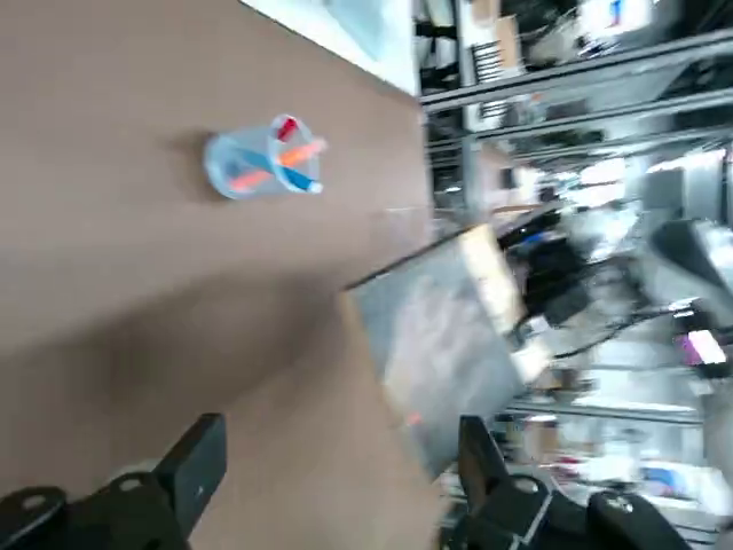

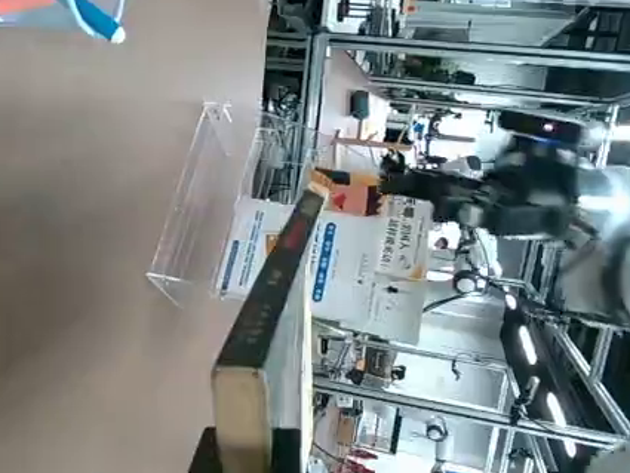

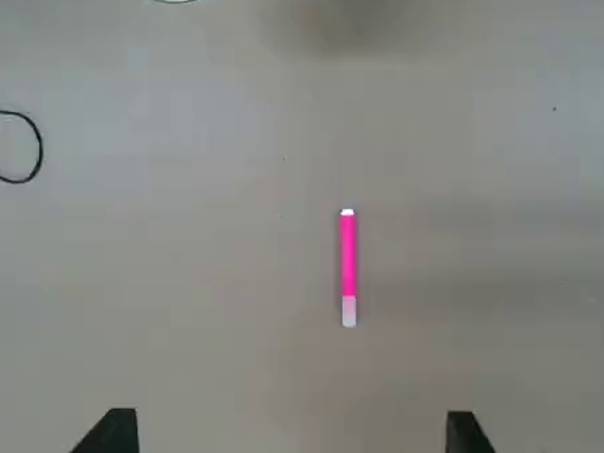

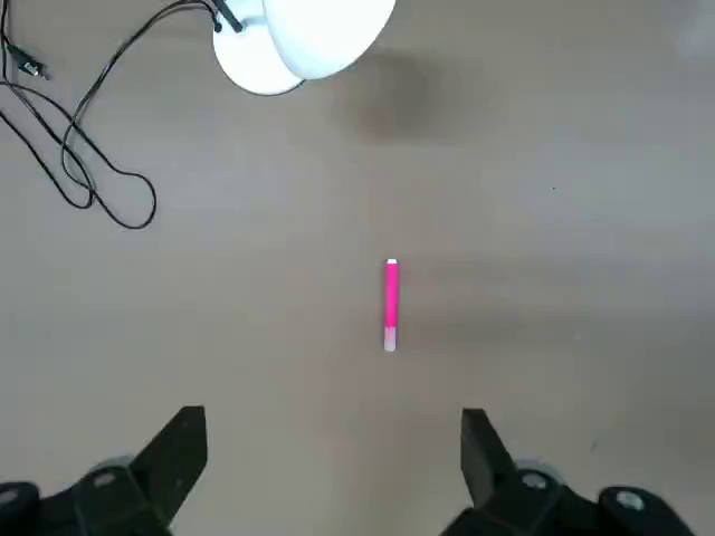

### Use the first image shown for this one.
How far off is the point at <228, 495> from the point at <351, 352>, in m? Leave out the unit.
0.344

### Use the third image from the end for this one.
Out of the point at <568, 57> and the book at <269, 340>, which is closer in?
book at <269, 340>

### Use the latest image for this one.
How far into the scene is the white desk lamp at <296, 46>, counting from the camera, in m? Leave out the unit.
0.326

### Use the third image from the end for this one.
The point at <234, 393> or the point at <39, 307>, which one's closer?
point at <234, 393>

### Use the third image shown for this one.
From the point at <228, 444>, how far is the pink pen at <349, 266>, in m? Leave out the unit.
0.260

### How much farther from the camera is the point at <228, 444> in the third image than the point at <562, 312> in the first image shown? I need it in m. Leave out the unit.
0.131

